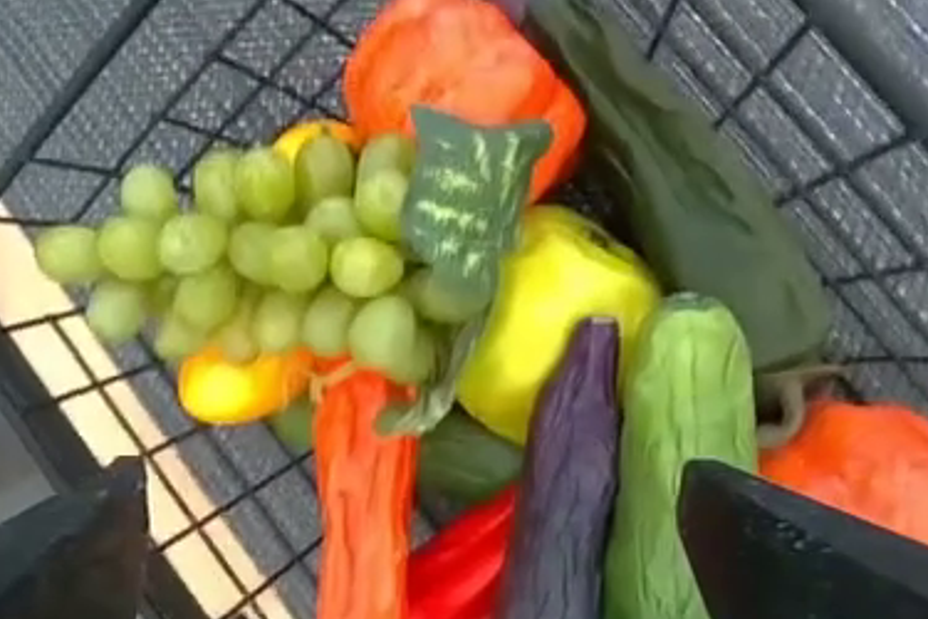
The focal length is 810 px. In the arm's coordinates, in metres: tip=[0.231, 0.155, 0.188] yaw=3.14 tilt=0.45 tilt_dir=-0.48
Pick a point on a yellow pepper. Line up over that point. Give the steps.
Yellow pepper: at (572, 276)
Spot straight below the gripper: (563, 357)
Gap right in the picture ≈ 0.000 m
Gap up in the picture ≈ 0.021 m
Picture right, in the arm's axes = (cos(yaw), sin(yaw)) = (cos(3.14), sin(3.14)) = (-1.000, 0.002)
Picture up, in the arm's axes = (-sin(yaw), cos(yaw)) = (-0.002, -1.000)
Move = gap right × picture right + gap up × picture up = 0.000 × (-1.000, 0.002) + 0.021 × (-0.002, -1.000) = (0.000, -0.021) m
New position = tip + move = (0.231, 0.155) + (0.000, -0.021) = (0.231, 0.134) m
Distance to move = √(0.000² + (-0.021)²) = 0.021 m
Lined up before the move (within 0.02 m)? 0.021 ≥ 0.02, so no
